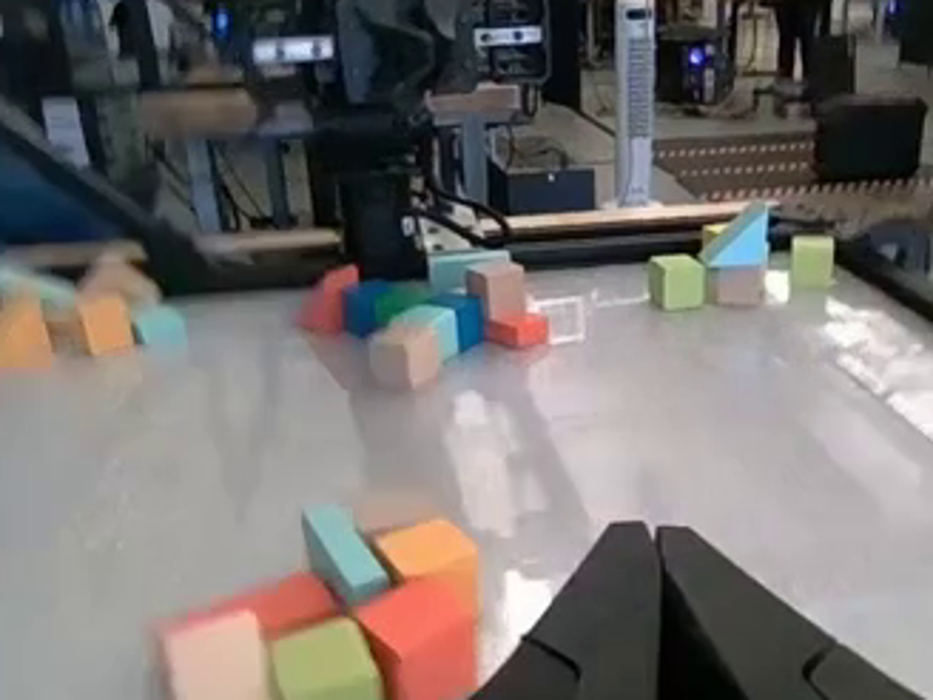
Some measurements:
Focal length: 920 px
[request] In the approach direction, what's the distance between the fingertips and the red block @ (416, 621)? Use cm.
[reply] 18.8
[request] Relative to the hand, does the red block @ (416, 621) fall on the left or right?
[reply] left
